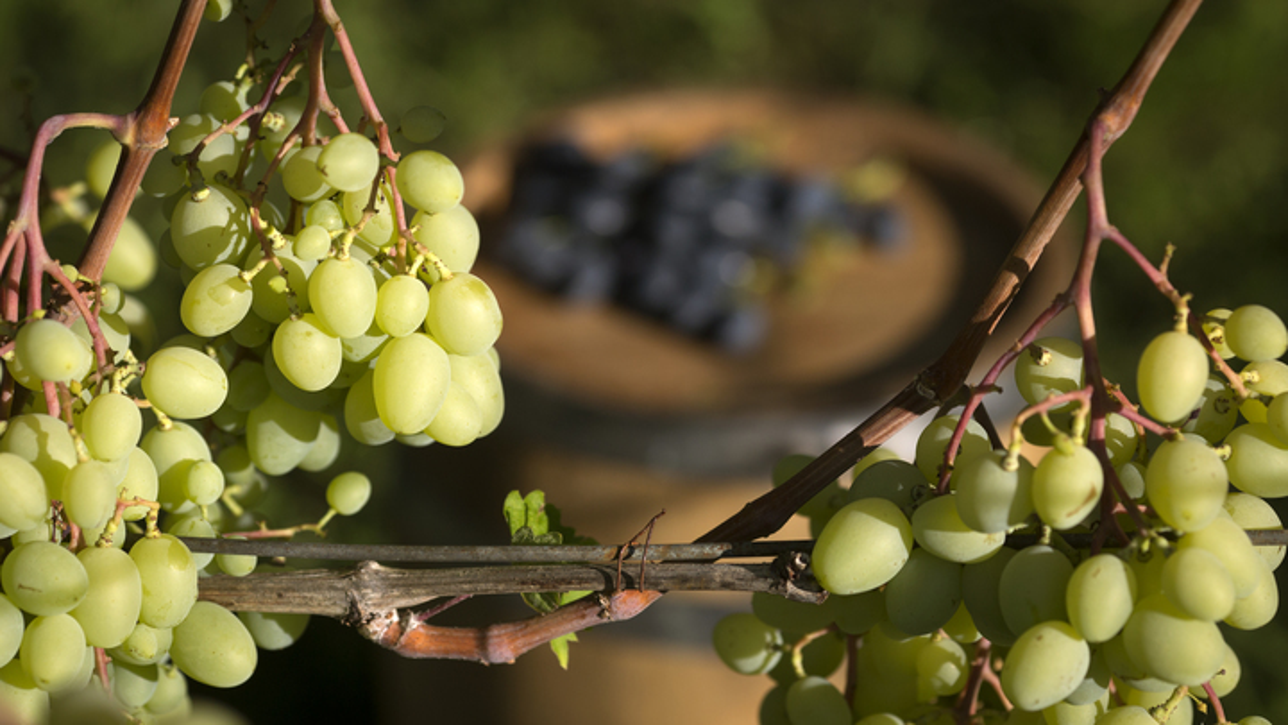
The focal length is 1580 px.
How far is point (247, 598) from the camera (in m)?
0.40
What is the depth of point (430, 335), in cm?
39.8
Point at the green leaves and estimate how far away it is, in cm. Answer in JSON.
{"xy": [544, 534], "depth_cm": 42.0}
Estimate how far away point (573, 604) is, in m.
0.40
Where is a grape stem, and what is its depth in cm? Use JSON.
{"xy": [471, 582], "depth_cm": 38.6}
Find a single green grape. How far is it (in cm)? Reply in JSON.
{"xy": [863, 546], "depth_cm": 36.6}
